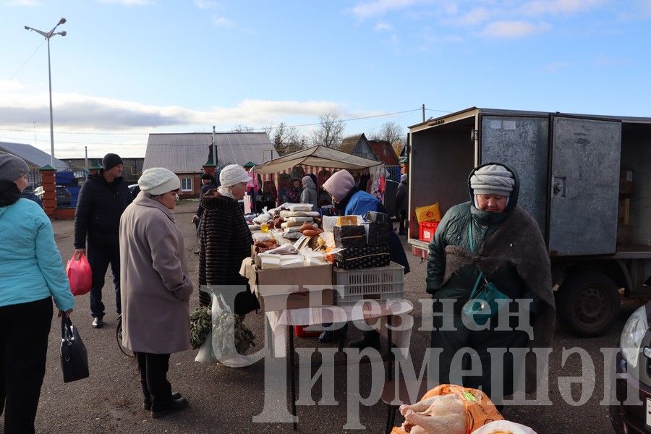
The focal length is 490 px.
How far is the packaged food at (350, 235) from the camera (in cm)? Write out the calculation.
Endpoints: (333, 236), (366, 236)
True size ~ 22.9 cm
Apparent size = 366 - 333 = 33 px
Distance = focal length * true size / apparent size = 490 * 22.9 / 33 = 340.0 cm
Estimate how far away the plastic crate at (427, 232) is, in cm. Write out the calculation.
Endpoints: (428, 221), (428, 242)
True size ~ 26.5 cm
Apparent size = 242 - 221 = 21 px
Distance = focal length * true size / apparent size = 490 * 26.5 / 21 = 618.3 cm
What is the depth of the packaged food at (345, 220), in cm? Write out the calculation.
Endpoints: (335, 221), (357, 220)
True size ~ 16.4 cm
Apparent size = sqrt((357 - 335)**2 + (221 - 220)**2) = 22 px
Distance = focal length * true size / apparent size = 490 * 16.4 / 22 = 365.3 cm
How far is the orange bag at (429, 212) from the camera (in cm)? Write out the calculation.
Endpoints: (415, 212), (440, 212)
True size ~ 34.1 cm
Apparent size = 440 - 415 = 25 px
Distance = focal length * true size / apparent size = 490 * 34.1 / 25 = 668.4 cm
